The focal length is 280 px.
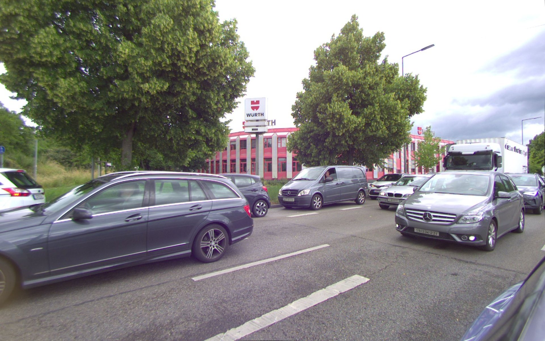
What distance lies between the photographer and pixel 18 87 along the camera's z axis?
10931 mm

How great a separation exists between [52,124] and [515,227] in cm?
1504

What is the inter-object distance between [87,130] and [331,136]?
12.9 meters

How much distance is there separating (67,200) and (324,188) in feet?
29.9

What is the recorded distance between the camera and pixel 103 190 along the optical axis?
12.4 ft

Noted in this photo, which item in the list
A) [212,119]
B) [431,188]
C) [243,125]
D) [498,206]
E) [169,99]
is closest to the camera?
[498,206]

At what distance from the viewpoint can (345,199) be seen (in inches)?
500

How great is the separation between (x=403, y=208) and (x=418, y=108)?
1520 cm

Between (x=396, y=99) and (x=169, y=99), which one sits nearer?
(x=169, y=99)

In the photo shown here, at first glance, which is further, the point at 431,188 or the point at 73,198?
the point at 431,188

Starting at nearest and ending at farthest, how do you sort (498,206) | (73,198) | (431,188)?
1. (73,198)
2. (498,206)
3. (431,188)

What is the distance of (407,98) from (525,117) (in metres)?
46.6

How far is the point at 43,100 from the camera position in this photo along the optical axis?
9.98 meters

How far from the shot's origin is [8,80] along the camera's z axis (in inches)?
441

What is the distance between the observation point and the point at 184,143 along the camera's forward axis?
12825 mm

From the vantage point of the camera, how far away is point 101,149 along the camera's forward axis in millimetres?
12746

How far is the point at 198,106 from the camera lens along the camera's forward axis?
11.8 meters

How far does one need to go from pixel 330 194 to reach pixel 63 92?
10066mm

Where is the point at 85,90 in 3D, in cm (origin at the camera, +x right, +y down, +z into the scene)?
(-609, -245, 935)

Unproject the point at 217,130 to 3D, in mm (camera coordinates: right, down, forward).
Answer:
(-2339, -1646, 12917)

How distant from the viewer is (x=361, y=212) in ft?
33.5

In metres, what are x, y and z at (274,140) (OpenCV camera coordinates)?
(0.88, -3.69, 40.43)

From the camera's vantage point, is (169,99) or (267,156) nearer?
(169,99)
